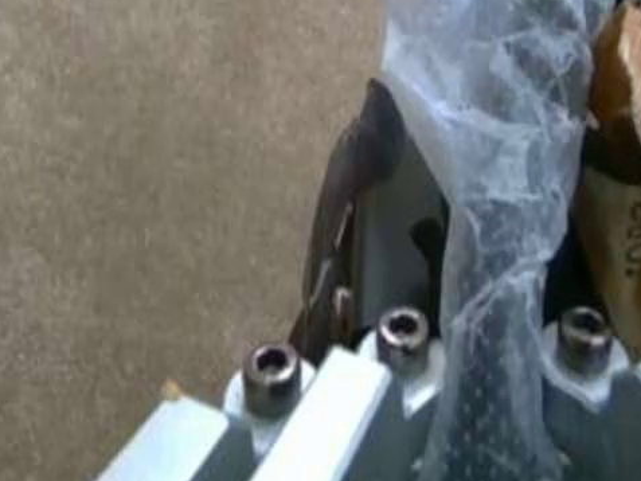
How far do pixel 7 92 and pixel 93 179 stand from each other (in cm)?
8.3

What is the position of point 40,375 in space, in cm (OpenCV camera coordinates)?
(-16.1, 5.8, 40.4)

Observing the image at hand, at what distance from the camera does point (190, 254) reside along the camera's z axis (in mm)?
463

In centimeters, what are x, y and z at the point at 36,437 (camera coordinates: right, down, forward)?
(-15.6, 8.1, 38.8)

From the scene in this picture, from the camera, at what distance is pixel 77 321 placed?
0.423m

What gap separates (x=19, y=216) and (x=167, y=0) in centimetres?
20.0

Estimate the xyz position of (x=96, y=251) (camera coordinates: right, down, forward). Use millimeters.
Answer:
(-145, 5, 448)

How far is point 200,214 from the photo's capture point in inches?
18.91

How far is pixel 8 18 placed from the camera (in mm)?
519

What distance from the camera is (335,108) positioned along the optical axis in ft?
1.840

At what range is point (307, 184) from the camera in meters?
0.515

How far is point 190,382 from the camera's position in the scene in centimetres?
42.3

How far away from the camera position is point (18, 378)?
1.312ft

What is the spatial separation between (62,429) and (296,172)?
0.707 feet

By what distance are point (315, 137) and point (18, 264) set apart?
227 millimetres

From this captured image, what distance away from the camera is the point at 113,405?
405mm

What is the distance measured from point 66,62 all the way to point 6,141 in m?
0.071
